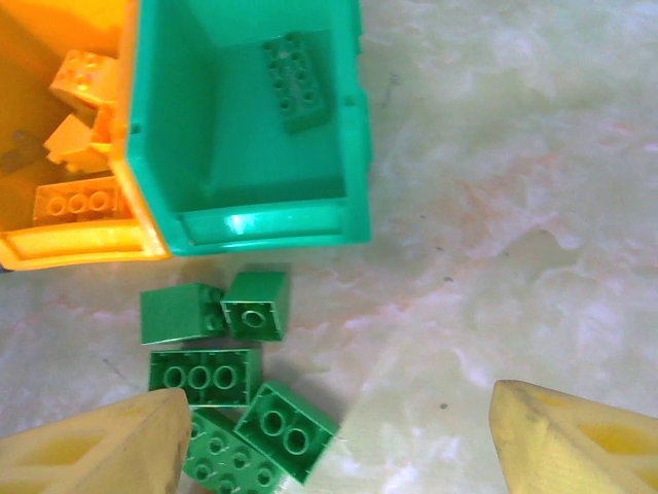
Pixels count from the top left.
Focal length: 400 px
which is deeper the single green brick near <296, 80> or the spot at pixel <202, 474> the single green brick near <296, 80>
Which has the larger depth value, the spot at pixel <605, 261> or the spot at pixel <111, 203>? the spot at pixel <111, 203>
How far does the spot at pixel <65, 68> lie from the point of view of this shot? 0.281 m
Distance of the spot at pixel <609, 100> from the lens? 0.245 m
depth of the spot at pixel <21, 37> 0.275 m
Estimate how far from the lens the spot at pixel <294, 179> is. 0.270 m
